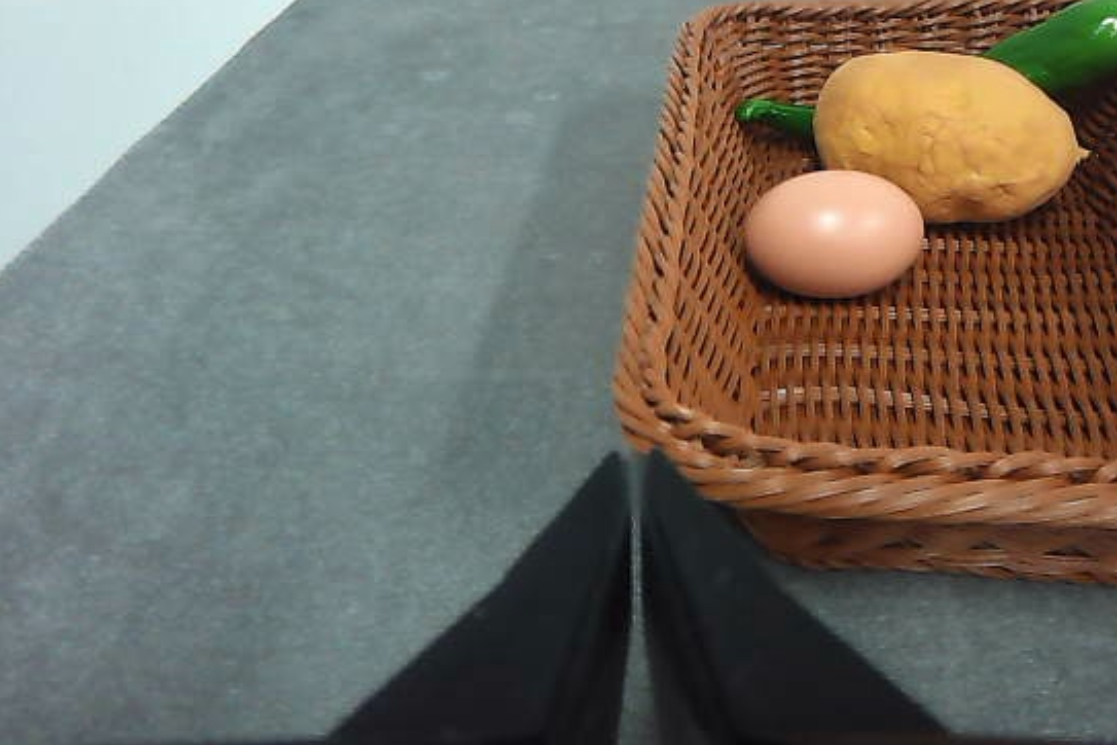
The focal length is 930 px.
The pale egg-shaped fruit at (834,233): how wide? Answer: 58 millimetres
